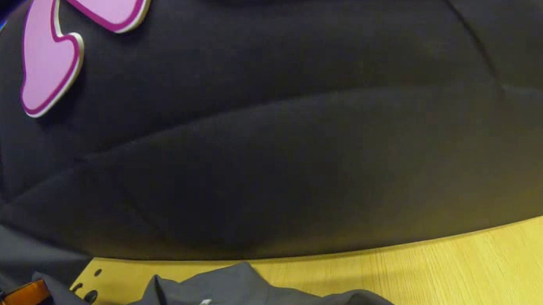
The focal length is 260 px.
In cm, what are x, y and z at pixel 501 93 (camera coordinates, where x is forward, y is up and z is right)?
(11.4, 5.8, 15.1)

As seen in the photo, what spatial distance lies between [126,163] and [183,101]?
0.308ft

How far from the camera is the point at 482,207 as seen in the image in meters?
0.192

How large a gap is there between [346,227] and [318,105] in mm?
153

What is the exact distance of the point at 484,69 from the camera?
10.8cm

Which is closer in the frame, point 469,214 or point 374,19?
point 374,19

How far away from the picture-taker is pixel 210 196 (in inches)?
8.57

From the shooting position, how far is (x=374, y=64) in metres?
0.126

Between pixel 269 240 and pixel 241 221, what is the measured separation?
50mm

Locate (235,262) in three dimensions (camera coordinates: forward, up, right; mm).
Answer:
(321, -173, -55)

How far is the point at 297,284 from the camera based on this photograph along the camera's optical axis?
0.266m

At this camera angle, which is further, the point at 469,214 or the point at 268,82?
the point at 469,214

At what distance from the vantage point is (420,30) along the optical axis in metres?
0.106

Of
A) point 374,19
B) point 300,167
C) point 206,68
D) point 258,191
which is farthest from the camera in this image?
point 258,191

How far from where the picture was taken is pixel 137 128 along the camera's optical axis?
6.76 inches

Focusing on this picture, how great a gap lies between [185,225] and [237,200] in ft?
0.294

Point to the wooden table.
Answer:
(504, 303)

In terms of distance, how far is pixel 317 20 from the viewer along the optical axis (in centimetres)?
11.5
